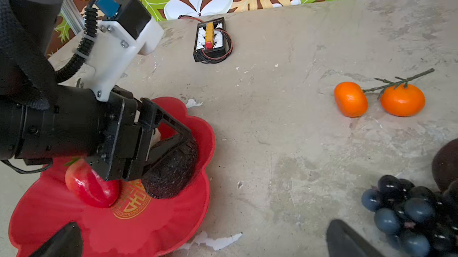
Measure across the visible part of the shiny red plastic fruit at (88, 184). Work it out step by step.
Physical size ≈ 7.4 cm
Edge pixels: (66, 171), (116, 200)
Apparent size = sqrt((116 - 66)^2 + (200 - 171)^2) = 58 px
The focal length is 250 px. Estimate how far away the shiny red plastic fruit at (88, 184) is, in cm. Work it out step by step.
Depth = focal length * physical size / apparent size = 250 * 7.4 / 58 = 31.9 cm
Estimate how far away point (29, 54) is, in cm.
13.4
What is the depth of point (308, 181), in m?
0.28
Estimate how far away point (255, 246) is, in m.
0.25
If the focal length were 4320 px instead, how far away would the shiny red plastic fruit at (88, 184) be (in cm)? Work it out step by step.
Depth = focal length * physical size / apparent size = 4320 * 7.4 / 58 = 551.2 cm
